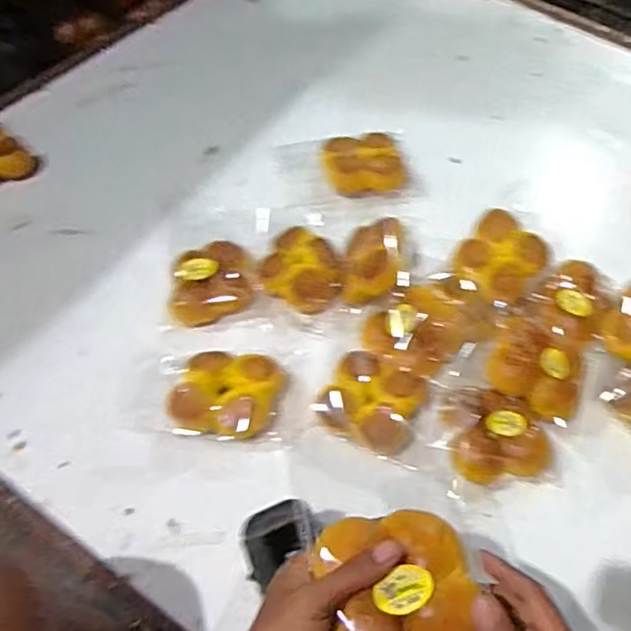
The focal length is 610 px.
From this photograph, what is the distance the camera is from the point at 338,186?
2.998 feet

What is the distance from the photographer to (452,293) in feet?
2.45

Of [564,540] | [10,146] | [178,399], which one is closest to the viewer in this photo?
[564,540]

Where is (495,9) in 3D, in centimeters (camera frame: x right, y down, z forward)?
(34.5, -55.6, 117.4)

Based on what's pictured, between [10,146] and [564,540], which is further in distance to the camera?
[10,146]

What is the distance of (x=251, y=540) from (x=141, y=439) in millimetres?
225

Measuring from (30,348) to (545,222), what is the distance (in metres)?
0.71

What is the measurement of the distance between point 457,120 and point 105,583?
0.83m

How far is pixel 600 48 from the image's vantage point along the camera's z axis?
109.5 cm

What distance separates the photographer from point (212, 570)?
63.3 centimetres

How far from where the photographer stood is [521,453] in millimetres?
654

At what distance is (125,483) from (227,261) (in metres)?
0.30

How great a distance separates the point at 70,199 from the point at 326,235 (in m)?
0.39

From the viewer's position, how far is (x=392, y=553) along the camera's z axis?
38.5 cm

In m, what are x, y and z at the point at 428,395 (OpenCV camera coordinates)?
(0.137, 0.097, 0.697)

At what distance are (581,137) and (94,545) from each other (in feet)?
2.96

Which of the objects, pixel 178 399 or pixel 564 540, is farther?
pixel 178 399

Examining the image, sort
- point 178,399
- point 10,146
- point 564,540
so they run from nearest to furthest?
point 564,540, point 178,399, point 10,146

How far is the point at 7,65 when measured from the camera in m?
1.48

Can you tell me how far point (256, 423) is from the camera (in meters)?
0.69

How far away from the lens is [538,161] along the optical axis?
0.95 metres

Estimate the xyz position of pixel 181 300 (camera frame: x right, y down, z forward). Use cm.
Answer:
(-15.9, -1.1, 81.4)
